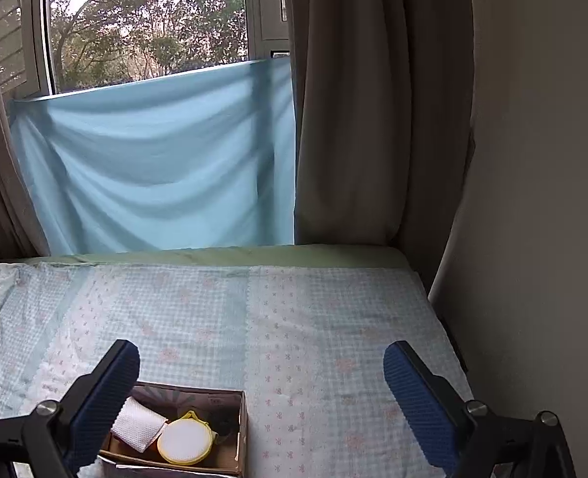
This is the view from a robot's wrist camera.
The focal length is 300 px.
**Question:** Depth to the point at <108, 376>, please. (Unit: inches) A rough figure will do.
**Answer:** 3 in

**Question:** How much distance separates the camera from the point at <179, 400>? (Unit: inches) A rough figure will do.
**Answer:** 18 in

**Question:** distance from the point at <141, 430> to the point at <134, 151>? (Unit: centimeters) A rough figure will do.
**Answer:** 89 cm

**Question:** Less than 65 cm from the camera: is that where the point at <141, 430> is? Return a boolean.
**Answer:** True

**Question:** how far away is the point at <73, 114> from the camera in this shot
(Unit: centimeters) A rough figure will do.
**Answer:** 80 cm

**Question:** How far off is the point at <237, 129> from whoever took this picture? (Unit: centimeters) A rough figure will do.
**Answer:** 93 cm

